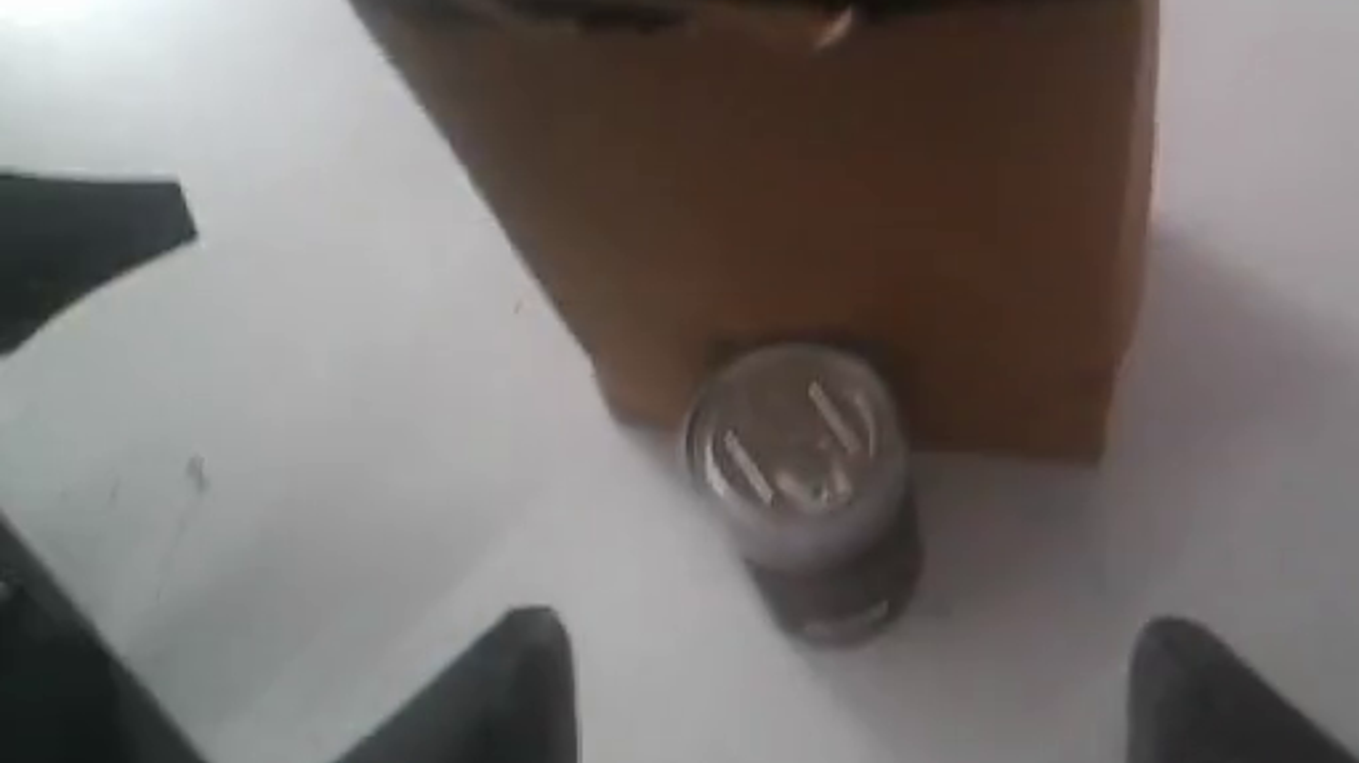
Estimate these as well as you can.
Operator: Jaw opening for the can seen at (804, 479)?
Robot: About 6.3 cm.
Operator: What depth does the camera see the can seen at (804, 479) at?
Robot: About 41.1 cm.
